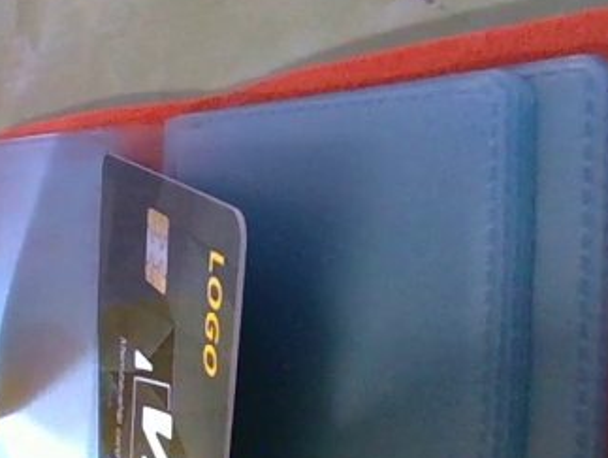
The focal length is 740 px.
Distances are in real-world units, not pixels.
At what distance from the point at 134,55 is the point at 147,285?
51 mm

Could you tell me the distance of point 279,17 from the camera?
11.7 centimetres

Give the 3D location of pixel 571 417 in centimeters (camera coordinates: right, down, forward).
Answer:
(2.8, 2.0, 8.0)

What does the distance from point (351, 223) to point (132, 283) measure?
1.60 inches

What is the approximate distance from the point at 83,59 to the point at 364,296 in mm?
90

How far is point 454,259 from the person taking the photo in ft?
0.283

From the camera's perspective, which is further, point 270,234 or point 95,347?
point 95,347

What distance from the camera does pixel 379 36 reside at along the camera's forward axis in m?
0.106

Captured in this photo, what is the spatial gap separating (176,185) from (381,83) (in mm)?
32

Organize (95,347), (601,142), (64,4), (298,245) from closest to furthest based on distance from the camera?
(601,142), (298,245), (95,347), (64,4)

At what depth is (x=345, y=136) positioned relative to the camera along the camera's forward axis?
0.096 metres

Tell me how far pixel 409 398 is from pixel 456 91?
36 millimetres

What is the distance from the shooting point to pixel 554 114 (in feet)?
0.272

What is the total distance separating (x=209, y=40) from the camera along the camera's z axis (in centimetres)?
12.7

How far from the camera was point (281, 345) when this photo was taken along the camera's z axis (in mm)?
103

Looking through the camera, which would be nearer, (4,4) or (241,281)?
(241,281)

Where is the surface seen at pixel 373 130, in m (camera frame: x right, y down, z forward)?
(0.008, -0.012, 0.093)

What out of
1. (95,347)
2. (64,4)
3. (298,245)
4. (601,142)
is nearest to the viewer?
(601,142)

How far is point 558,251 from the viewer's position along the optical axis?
0.269 ft

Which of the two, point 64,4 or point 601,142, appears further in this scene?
point 64,4

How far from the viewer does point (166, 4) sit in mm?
135

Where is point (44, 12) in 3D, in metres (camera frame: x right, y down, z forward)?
(-0.058, -0.049, 0.161)
